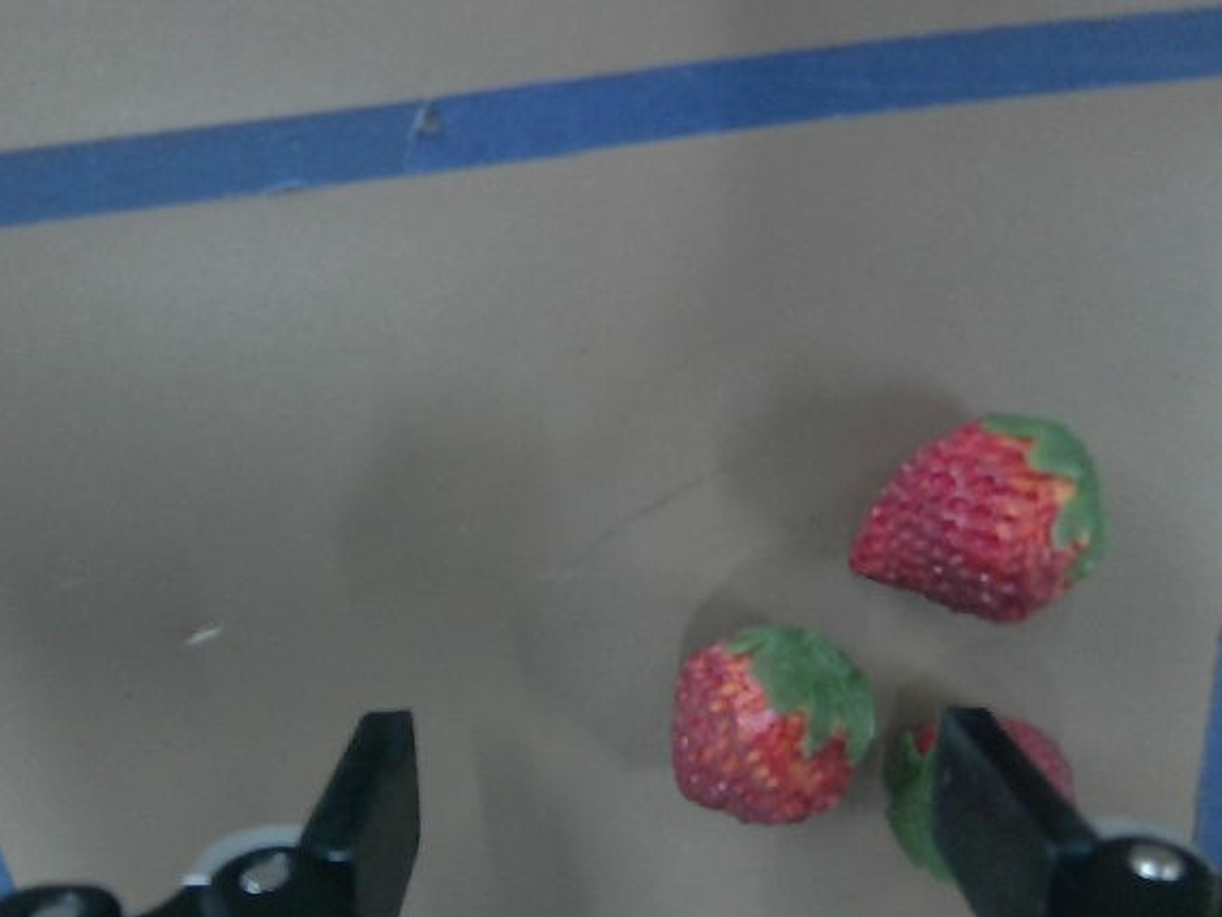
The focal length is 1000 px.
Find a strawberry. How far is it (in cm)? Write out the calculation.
Pixel: (985, 524)
Edge pixels: (893, 474), (1101, 552)
Apparent size = sqrt((1101 - 893)^2 + (552 - 474)^2) = 222 px
True size: about 3.2 cm
Depth = focal length * true size / apparent size = 1000 * 3.2 / 222 = 14.4 cm
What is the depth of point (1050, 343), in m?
0.16
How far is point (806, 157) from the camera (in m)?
0.15
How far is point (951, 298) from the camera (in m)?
0.16
